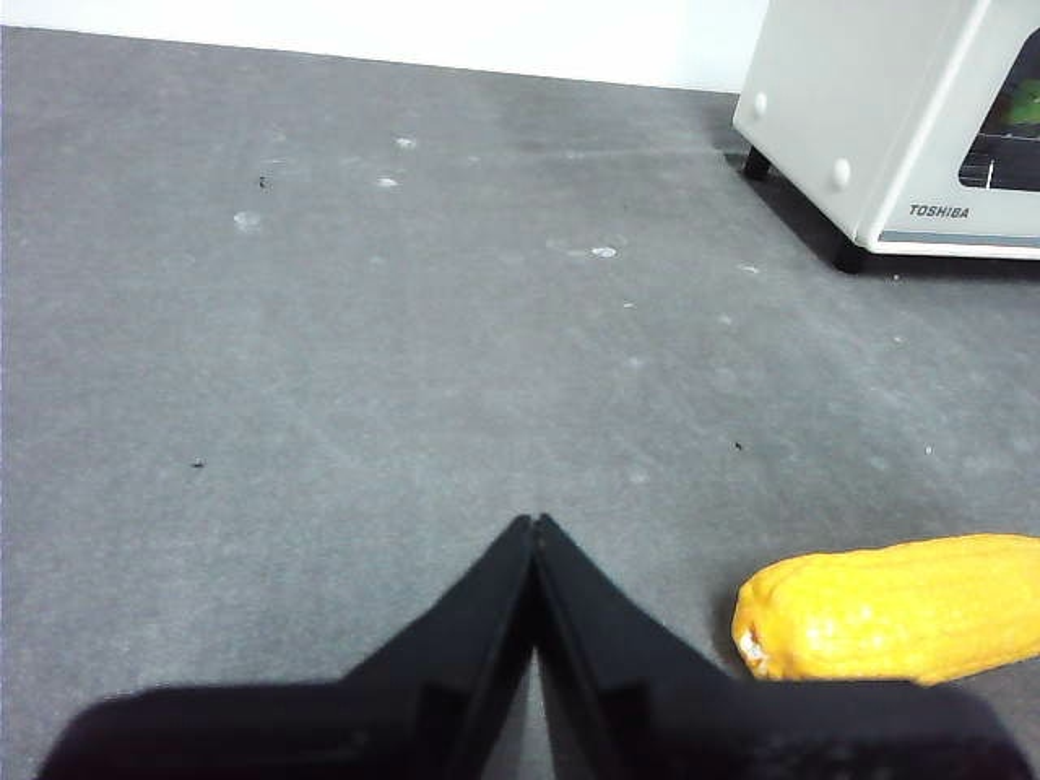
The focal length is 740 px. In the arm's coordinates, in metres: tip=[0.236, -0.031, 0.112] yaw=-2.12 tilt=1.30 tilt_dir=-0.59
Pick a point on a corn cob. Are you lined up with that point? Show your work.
Corn cob: pixel (894, 610)
Going straight down, the gripper lands: below the image
Offset right in the image ≈ 0.112 m
Offset up in the image ≈ 0.051 m
Image right, in the arm's axes = (cos(yaw), sin(yaw)) = (cos(-2.12), sin(-2.12)) = (-0.522, -0.853)
Image up, in the arm's axes = (-sin(yaw), cos(yaw)) = (0.853, -0.522)
Move = offset right × image right + offset up × image up = 0.112 × (-0.522, -0.853) + 0.051 × (0.853, -0.522) = (-0.015, -0.122) m
New position = tip + move = (0.236, -0.031) + (-0.015, -0.122) = (0.221, -0.153) m
Distance to move = √((-0.015)² + (-0.122)²) = 0.123 m
Lined up (within 0.02 m)? 0.123 ≥ 0.02, so no
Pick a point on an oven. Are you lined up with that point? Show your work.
Oven: pixel (878, 114)
Going straight down, the gripper lands: below the image
Offset right in the image ≈ 0.198 m
Offset up in the image ≈ 0.353 m
Image right, in the arm's axes = (cos(yaw), sin(yaw)) = (cos(-2.12), sin(-2.12)) = (-0.522, -0.853)
Image up, in the arm's axes = (-sin(yaw), cos(yaw)) = (0.853, -0.522)
Move = offset right × image right + offset up × image up = 0.198 × (-0.522, -0.853) + 0.353 × (0.853, -0.522) = (0.198, -0.353) m
New position = tip + move = (0.236, -0.031) + (0.198, -0.353) = (0.434, -0.384) m
Distance to move = √(0.198² + (-0.353)²) = 0.405 m
Lined up (within 0.02 m)? 0.405 ≥ 0.02, so no
